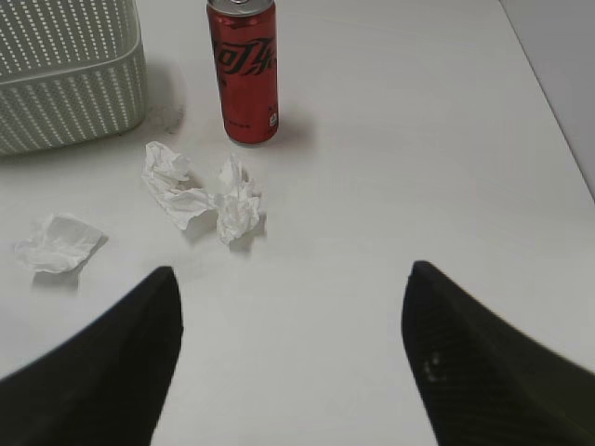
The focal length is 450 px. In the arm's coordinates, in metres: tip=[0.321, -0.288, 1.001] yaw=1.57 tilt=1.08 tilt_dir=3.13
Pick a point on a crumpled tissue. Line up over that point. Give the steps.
Crumpled tissue: at (57, 242)
Spot straight below the gripper: below the image
Error right in the image ≈ -0.191 m
Error up in the image ≈ 0.162 m
Image right, in the arm's axes = (cos(yaw), sin(yaw)) = (cos(1.57), sin(1.57)) = (0.001, 1.000)
Image up, in the arm's axes = (-sin(yaw), cos(yaw)) = (-1.000, 0.001)
Move = error right · image right + error up · image up = -0.191 · (0.001, 1.000) + 0.162 · (-1.000, 0.001) = (-0.162, -0.191) m
Goal = tip + move = (0.321, -0.288) + (-0.162, -0.191) = (0.159, -0.479) m
Distance to move = √((-0.162)² + (-0.191)²) = 0.250 m
Lined up to begin with (within 0.02 m)? 0.250 ≥ 0.02, so no
